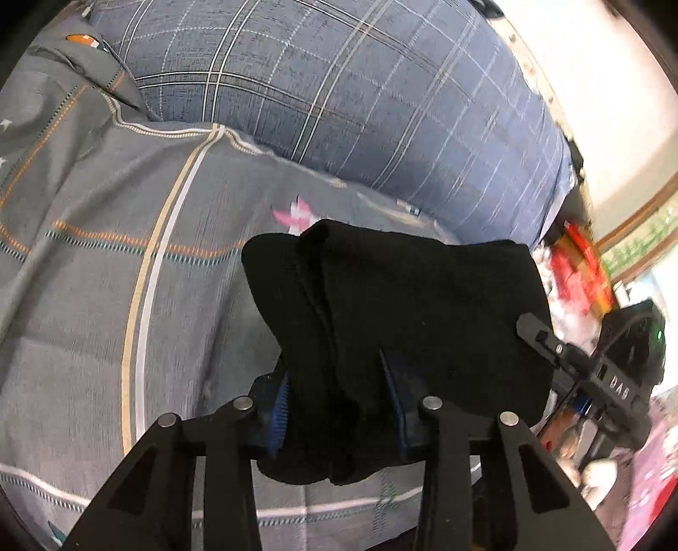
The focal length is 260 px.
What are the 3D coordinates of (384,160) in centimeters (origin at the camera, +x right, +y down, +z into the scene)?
(7.8, -20.6, 39.4)

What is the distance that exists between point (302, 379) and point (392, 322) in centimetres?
5.1

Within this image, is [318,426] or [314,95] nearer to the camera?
[318,426]

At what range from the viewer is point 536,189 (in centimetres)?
51.6

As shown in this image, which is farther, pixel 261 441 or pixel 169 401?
pixel 169 401

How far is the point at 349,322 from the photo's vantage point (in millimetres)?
112

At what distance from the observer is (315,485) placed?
152mm

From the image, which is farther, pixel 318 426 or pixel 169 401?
pixel 169 401

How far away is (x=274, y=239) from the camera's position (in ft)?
0.41

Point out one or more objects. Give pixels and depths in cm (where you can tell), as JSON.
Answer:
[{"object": "grey patterned bed cover", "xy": [106, 276]}, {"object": "black pants", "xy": [407, 305], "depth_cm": 12.8}]

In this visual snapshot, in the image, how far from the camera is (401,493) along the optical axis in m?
0.18

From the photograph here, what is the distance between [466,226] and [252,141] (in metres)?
0.48

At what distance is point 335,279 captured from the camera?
0.12 metres

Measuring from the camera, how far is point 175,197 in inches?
7.93

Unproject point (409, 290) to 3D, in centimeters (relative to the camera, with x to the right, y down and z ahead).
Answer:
(3.7, 0.3, 13.2)

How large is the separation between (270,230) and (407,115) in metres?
0.29

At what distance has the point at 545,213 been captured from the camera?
0.59 m

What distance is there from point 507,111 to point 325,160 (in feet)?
1.29
